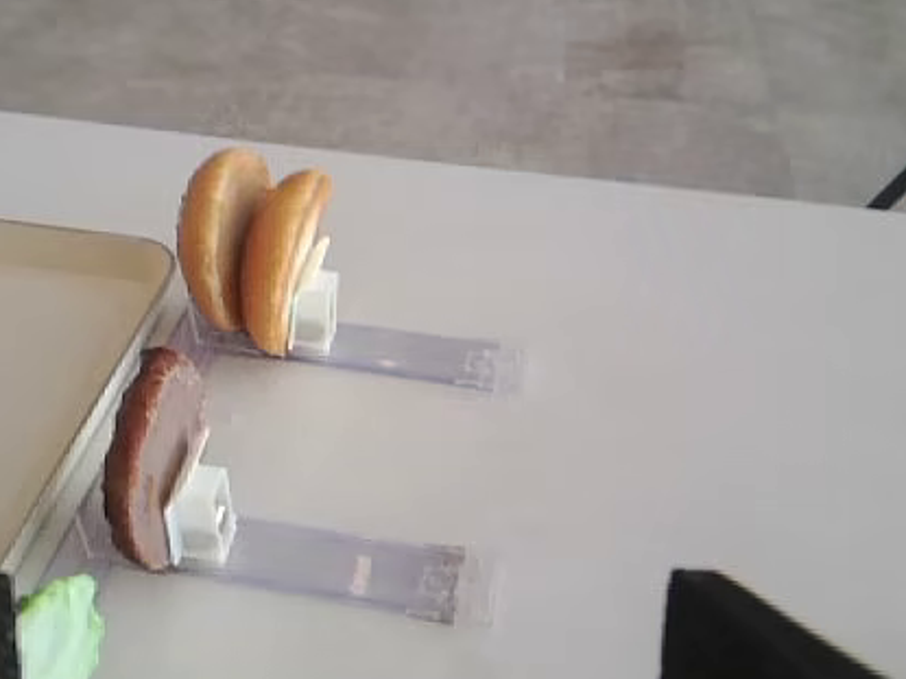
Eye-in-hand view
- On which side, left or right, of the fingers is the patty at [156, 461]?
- Left
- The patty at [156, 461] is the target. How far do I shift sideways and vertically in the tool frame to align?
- Left: 2.7 in, down: 3.9 in
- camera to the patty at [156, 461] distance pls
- 16.2 in
